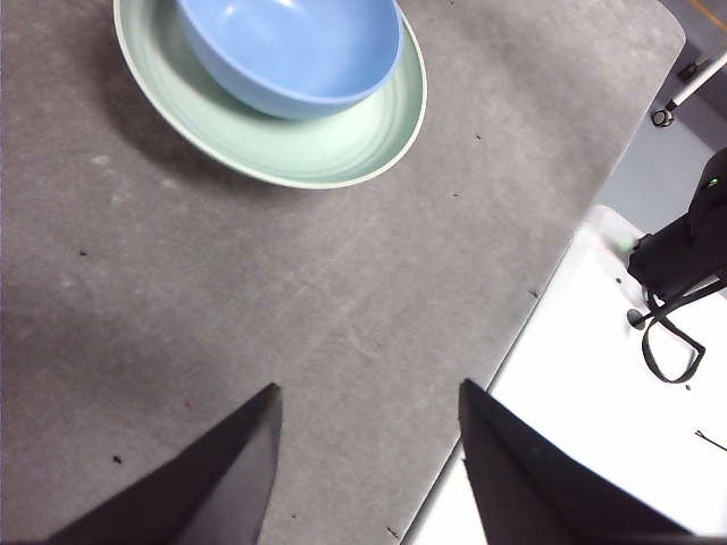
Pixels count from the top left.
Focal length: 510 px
* **d(the plate located at x=308, y=141, the black stand located at x=682, y=256) (centimeters):** 32.4
* **the black stand located at x=682, y=256 distance from viewpoint (centimeters):** 43.5
* **the spot at pixel x=156, y=152 depth estimate (centimeters):** 35.4
* **the spot at pixel x=448, y=462 vs the plate located at x=308, y=141 farther:** plate located at x=308, y=141
